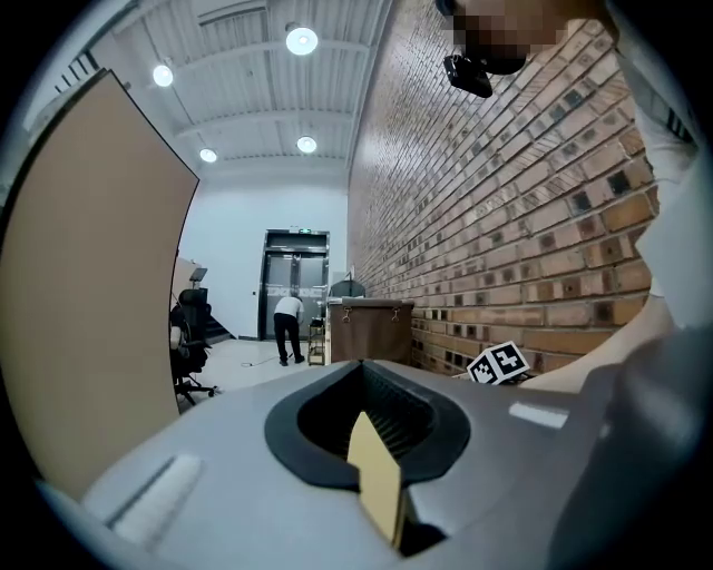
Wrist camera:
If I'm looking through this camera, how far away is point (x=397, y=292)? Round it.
Close to 125 cm.
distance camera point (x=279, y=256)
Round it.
I'd say 461 cm.
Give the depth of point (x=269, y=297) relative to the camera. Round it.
Somewhere near 440 cm.
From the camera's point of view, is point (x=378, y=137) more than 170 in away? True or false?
False
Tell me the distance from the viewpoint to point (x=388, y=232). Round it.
147 cm.
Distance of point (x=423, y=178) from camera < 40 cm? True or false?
False
